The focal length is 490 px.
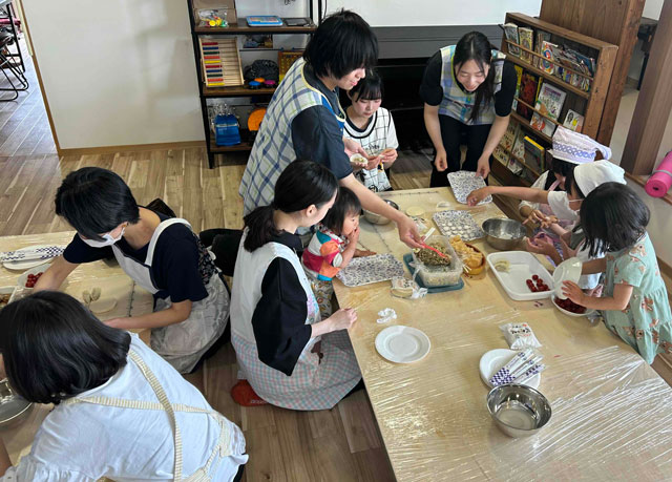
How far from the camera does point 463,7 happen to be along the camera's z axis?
426 centimetres

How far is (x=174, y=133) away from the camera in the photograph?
430 centimetres

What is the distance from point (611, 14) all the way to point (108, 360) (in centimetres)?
290

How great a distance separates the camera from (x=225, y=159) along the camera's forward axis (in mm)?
4258

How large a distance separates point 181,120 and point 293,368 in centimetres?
322

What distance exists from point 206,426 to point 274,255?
1.70ft

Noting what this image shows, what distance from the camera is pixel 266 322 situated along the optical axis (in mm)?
1520

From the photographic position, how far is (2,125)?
4.77 metres

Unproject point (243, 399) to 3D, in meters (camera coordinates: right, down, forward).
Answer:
(-0.38, 0.64, 2.01)

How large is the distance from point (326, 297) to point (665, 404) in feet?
3.78

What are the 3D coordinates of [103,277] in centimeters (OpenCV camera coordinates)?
(-88, 14, 186)

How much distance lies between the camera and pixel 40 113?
5031mm

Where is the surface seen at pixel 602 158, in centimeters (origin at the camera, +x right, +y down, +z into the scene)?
(126, -39, 234)

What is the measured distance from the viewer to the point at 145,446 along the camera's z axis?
111cm

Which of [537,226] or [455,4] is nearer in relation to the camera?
[537,226]

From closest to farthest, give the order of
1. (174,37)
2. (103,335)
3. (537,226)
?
(103,335) → (537,226) → (174,37)

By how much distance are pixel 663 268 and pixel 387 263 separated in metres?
2.00

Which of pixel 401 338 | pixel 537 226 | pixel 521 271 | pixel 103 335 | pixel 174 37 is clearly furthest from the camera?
pixel 174 37

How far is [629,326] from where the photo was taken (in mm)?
1581

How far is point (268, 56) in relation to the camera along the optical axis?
4.07m

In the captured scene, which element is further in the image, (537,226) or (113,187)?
(537,226)

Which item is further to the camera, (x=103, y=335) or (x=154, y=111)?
(x=154, y=111)

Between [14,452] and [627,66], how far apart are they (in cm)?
309
